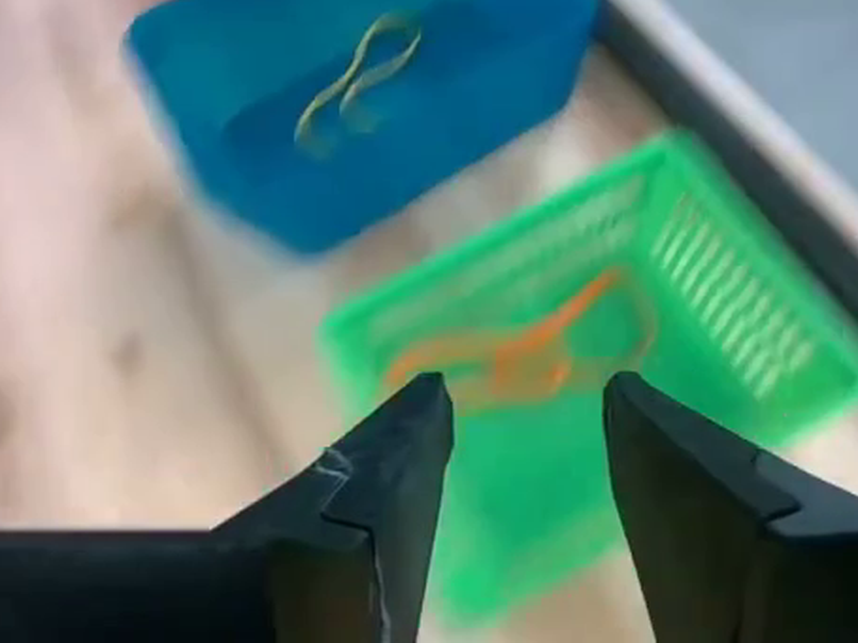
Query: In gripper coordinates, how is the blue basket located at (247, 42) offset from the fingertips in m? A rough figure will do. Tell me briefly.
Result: I'd say 0.13 m left, 0.07 m up and 0.24 m forward.
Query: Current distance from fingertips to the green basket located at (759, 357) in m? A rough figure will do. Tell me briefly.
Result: Roughly 0.16 m.
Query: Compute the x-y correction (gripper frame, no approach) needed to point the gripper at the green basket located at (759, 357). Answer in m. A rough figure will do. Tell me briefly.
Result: The gripper should go 0.10 m right and 0.05 m down.
